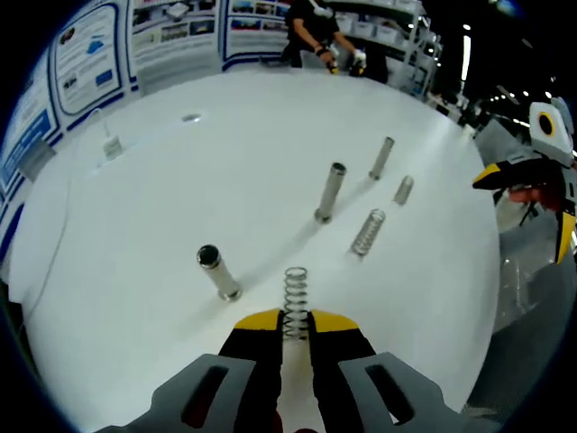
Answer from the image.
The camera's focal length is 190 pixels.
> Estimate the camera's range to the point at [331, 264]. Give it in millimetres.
Around 149 millimetres
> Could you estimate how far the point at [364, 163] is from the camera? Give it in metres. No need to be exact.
Around 0.25 metres
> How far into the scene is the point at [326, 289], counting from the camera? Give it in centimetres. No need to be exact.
Around 14 centimetres
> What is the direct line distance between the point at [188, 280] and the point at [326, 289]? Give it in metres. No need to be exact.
Around 0.11 metres
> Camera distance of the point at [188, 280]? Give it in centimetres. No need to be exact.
Around 13 centimetres
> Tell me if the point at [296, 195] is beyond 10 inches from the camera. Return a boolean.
False
